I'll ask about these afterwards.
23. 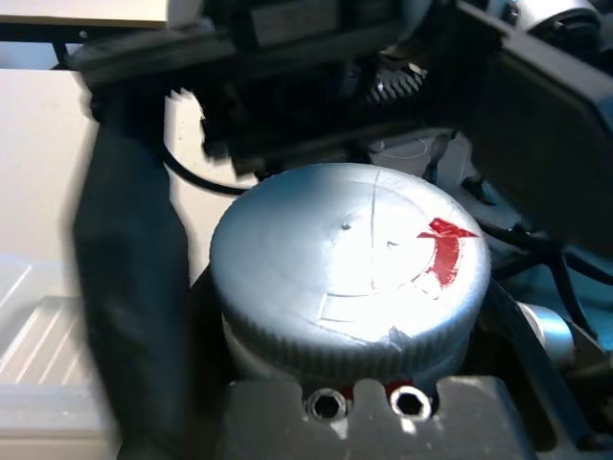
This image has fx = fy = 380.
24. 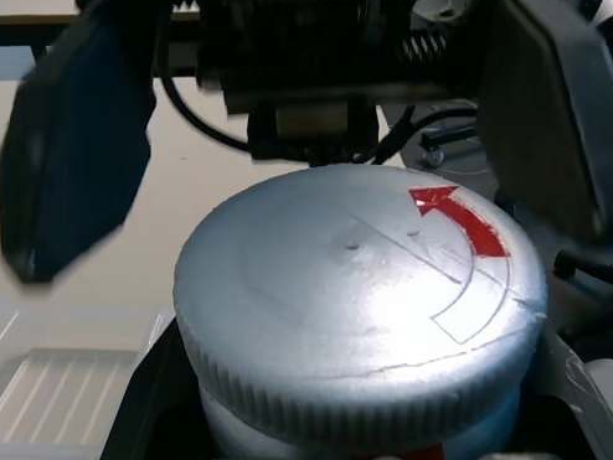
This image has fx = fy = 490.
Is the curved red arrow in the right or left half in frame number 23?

right

